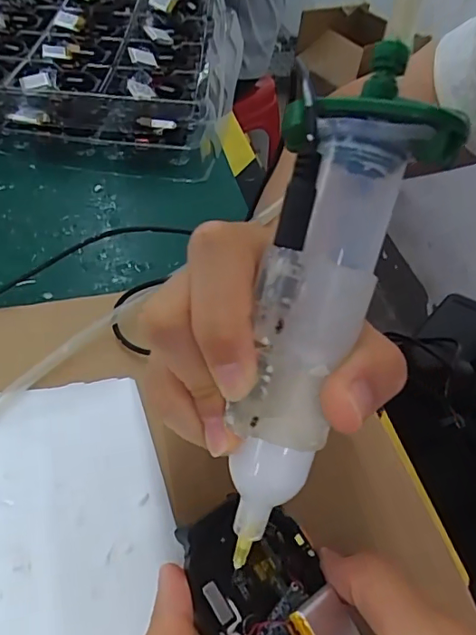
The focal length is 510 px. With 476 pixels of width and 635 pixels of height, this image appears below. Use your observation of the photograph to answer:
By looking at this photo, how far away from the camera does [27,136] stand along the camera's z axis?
0.364 metres

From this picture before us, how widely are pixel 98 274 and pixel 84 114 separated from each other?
0.141 metres

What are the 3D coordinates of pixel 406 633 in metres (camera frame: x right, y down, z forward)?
(0.045, 0.084, 0.138)

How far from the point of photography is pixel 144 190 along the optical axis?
1.183 feet

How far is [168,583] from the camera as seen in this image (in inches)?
6.31

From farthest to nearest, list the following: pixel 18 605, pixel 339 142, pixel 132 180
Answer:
pixel 132 180
pixel 18 605
pixel 339 142

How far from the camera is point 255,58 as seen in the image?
100.3 cm

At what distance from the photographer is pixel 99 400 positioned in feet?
0.765

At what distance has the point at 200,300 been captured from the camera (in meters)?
0.134

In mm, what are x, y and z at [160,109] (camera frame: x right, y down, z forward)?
(-56, -151, 366)

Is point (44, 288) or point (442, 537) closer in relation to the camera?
point (442, 537)

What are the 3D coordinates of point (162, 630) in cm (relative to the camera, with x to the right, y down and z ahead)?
(-2.1, 8.8, 14.3)

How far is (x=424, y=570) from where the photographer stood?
0.692ft

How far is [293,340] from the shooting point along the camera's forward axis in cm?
14.3

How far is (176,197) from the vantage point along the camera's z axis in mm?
359

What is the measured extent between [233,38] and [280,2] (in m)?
0.588

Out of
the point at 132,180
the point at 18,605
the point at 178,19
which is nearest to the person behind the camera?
the point at 18,605

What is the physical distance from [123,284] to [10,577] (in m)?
0.162

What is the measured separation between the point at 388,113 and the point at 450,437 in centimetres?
29.4

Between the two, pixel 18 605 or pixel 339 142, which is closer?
pixel 339 142

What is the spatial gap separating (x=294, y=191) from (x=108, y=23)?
42.4 centimetres

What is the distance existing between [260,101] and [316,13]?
0.674 meters

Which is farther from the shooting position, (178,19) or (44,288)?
(178,19)
